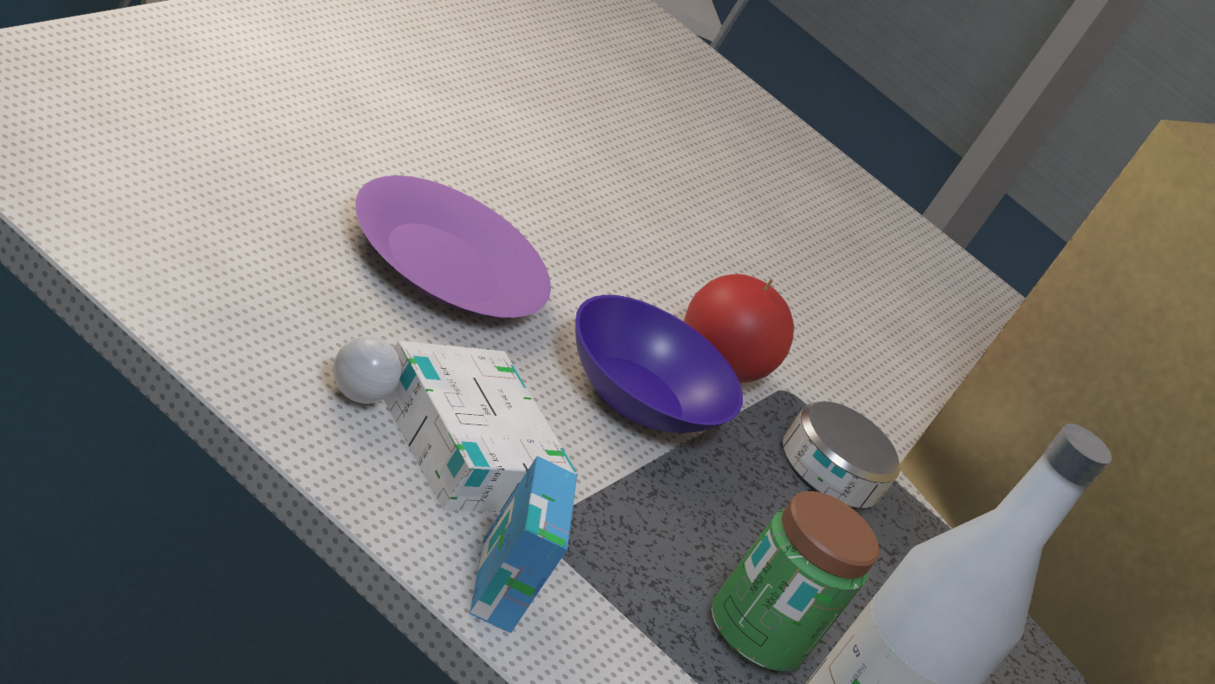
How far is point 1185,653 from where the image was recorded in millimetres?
1531

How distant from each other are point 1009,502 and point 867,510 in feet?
1.458

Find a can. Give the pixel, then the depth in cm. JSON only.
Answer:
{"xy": [841, 454], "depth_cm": 158.6}

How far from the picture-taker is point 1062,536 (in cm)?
159.4

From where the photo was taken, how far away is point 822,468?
1586 millimetres

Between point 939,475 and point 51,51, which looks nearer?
point 51,51

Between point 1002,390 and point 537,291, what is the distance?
1.152 feet

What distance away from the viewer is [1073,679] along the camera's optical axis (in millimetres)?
1577

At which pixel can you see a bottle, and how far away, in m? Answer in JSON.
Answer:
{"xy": [967, 582], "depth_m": 1.176}

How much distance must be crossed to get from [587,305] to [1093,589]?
0.416 m

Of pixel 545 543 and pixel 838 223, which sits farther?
pixel 838 223

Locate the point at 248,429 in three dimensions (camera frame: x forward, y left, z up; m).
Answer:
(1.322, 0.215, -0.052)

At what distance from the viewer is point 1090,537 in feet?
5.180

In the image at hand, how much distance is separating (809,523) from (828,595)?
0.149ft

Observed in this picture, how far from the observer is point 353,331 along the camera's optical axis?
1.460 metres

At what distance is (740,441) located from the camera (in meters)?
1.601

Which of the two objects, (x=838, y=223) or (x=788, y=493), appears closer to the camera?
(x=788, y=493)

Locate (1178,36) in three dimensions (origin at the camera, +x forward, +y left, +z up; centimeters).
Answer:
(422.2, -109.2, 58.6)

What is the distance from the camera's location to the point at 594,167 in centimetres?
183.0
